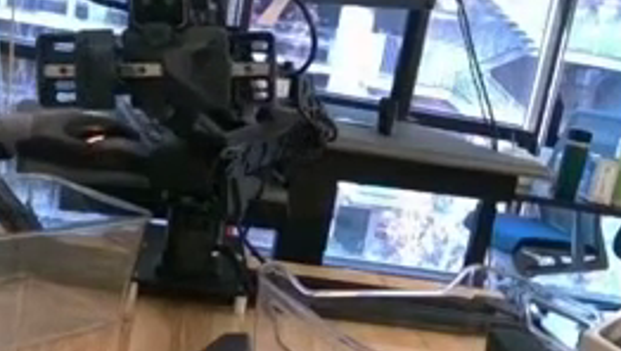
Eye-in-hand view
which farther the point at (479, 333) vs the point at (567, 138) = point at (567, 138)
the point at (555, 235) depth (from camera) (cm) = 347.1
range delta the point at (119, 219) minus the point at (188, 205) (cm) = -11.0
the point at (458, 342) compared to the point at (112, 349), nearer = point at (112, 349)
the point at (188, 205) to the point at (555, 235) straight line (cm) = 298.5
